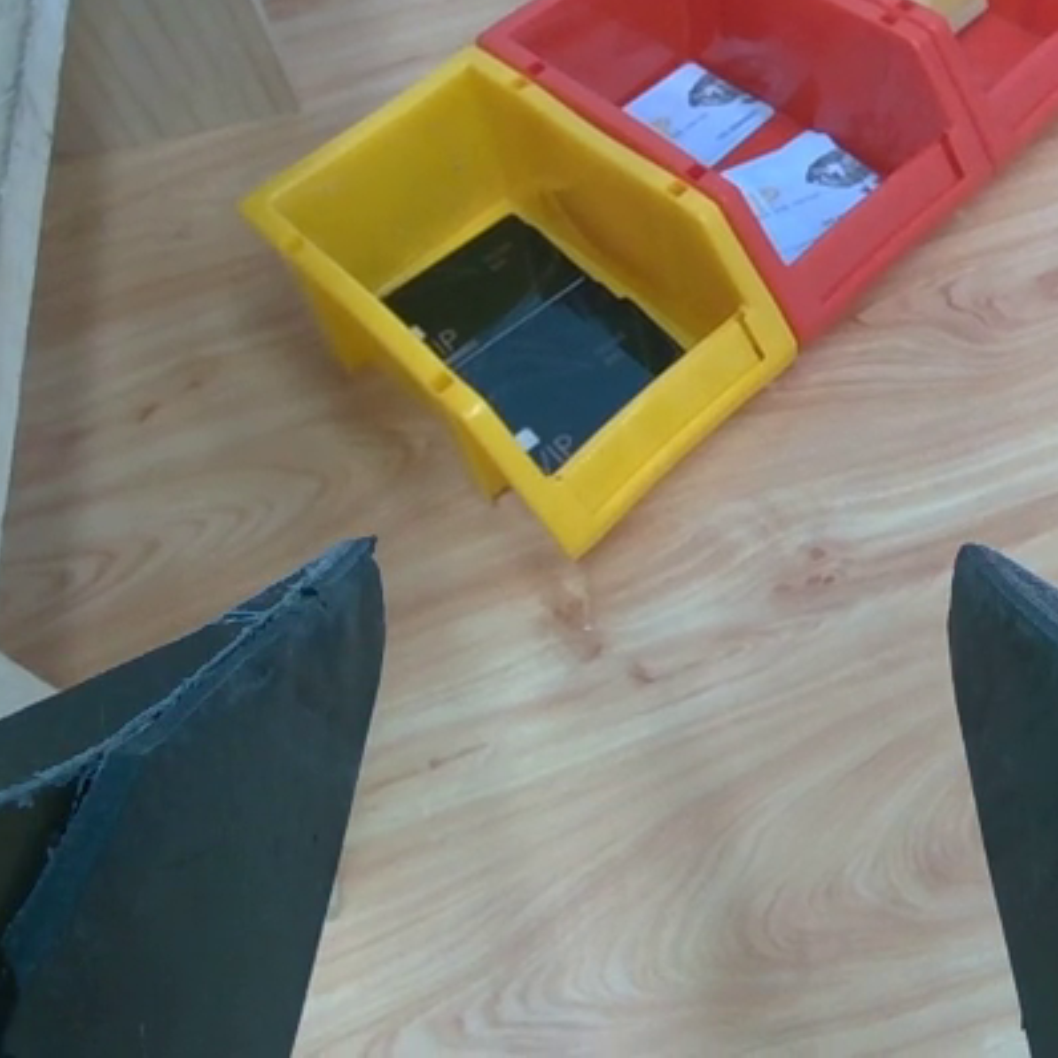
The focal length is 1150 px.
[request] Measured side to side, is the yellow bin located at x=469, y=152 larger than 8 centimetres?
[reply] yes
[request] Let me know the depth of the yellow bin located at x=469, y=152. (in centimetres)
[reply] 48.7 centimetres
